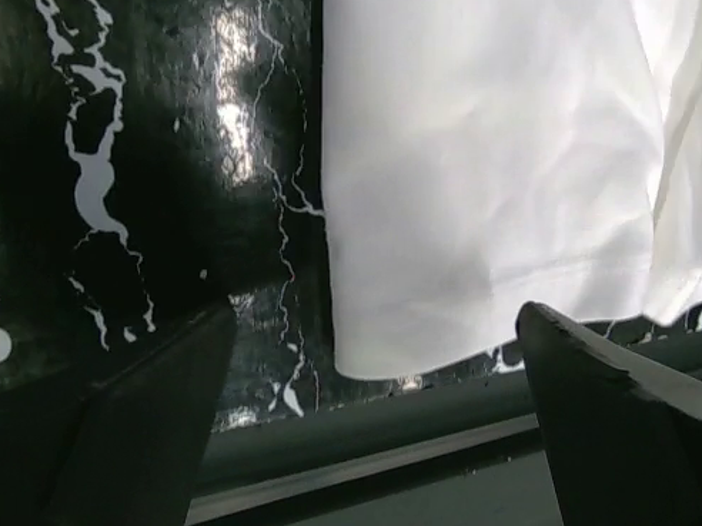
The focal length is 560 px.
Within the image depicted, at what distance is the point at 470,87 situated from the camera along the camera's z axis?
0.149 meters

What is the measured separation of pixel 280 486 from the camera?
187mm

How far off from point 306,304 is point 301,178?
0.037m

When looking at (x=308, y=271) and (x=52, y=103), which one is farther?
(x=308, y=271)

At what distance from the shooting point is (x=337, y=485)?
196 millimetres

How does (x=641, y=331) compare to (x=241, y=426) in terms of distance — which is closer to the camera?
(x=241, y=426)

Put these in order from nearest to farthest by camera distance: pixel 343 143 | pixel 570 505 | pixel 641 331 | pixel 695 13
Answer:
pixel 570 505, pixel 343 143, pixel 695 13, pixel 641 331

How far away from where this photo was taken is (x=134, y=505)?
9.7 cm

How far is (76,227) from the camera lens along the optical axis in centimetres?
13.1

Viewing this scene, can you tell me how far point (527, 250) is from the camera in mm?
167

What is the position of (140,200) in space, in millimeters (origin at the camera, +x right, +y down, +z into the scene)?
(-50, -15, 134)

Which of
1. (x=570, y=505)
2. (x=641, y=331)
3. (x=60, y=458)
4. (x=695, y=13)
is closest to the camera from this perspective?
(x=60, y=458)

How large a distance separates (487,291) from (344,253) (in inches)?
1.84

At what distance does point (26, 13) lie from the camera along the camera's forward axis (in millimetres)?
112

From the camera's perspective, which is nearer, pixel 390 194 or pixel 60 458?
pixel 60 458

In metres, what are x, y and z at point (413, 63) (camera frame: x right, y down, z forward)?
(0.016, -0.052, 0.142)

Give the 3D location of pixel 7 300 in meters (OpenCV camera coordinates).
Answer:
(-0.079, 0.008, 0.132)

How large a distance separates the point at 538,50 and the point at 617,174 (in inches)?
1.91

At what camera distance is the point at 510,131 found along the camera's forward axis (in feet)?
0.511

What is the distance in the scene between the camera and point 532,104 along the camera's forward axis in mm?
156

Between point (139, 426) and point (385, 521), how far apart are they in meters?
0.140

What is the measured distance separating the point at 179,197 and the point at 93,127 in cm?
2.4
